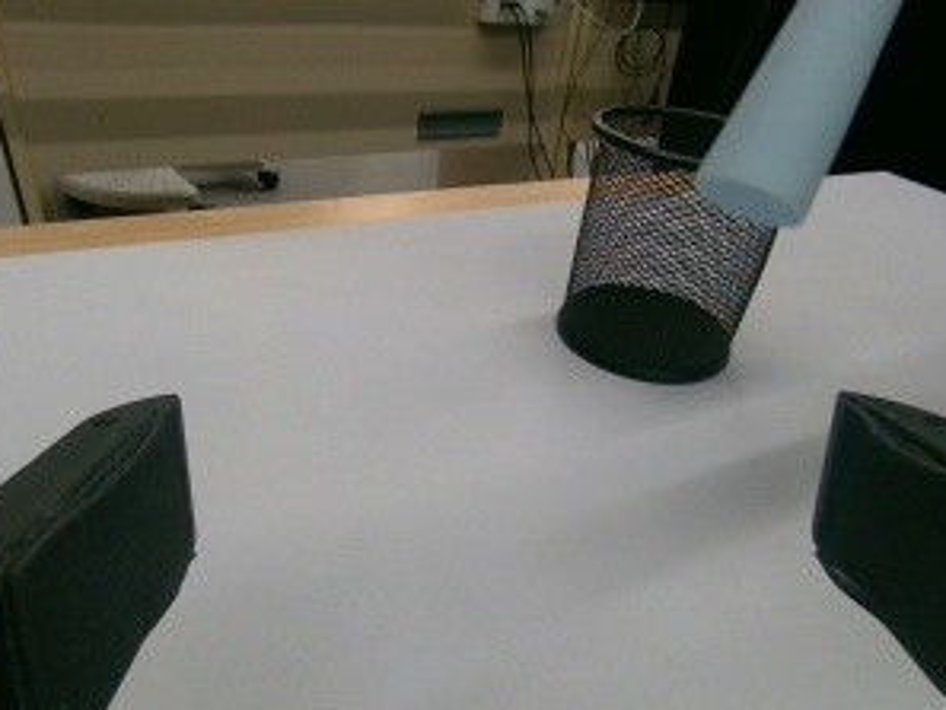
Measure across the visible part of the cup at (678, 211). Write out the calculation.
Physical size ≈ 12.2 cm
Endpoints: (648, 379), (697, 112)
Size in the image = √((697 - 648)² + (379 - 112)²) = 271 px
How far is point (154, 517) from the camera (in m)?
0.083
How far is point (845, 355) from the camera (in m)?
0.336
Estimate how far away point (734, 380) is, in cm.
30.9
